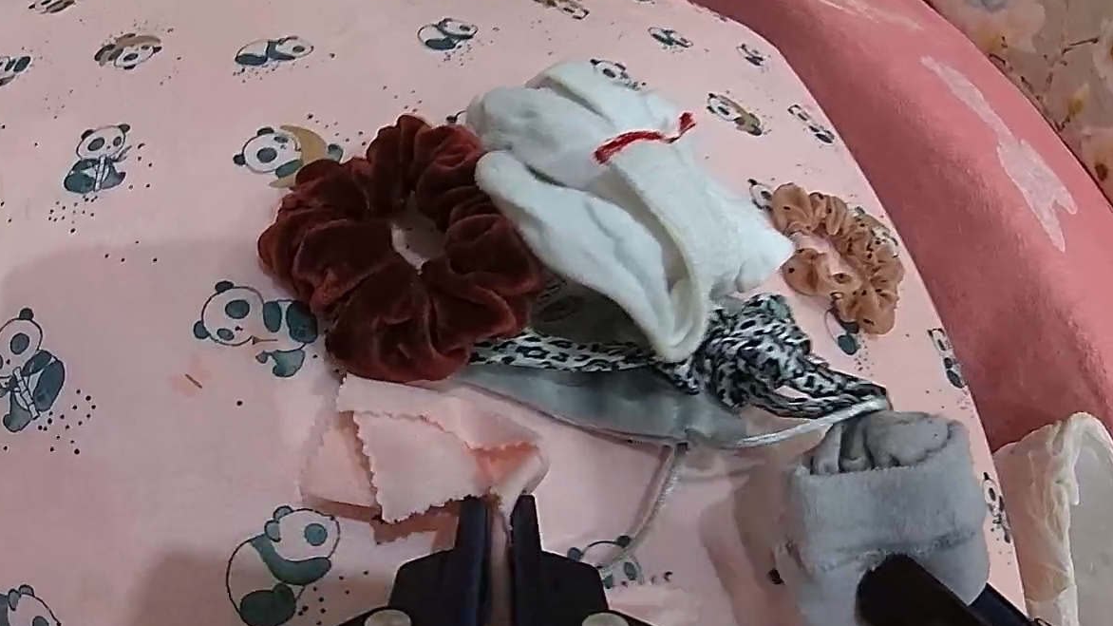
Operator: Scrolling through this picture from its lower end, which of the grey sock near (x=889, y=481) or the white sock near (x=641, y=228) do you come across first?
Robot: the grey sock
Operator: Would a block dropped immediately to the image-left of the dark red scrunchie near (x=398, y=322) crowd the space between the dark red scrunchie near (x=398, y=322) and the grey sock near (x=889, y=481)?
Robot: no
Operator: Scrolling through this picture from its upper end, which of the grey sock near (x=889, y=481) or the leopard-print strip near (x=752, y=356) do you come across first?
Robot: the leopard-print strip
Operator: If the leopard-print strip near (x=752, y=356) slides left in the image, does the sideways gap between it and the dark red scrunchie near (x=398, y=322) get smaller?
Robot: yes
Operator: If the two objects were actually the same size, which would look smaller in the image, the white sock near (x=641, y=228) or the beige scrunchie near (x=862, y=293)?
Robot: the beige scrunchie
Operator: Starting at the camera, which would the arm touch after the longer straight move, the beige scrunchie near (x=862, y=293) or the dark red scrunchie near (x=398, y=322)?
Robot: the beige scrunchie
